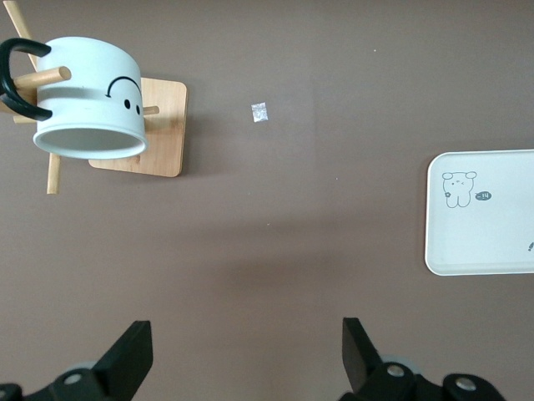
### which closer to fingertip, the small pale scrap near (259, 109) or the mug near (88, 114)
the mug

